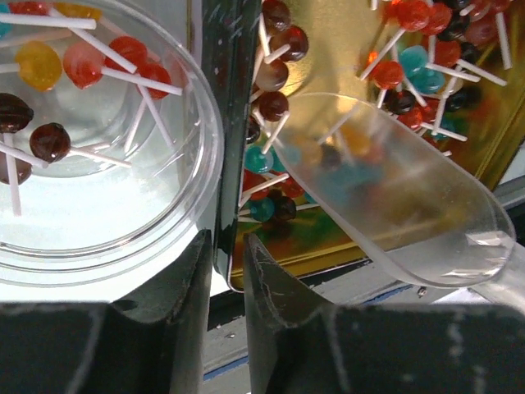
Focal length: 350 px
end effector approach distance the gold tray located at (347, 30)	8.5 cm
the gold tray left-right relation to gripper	Right
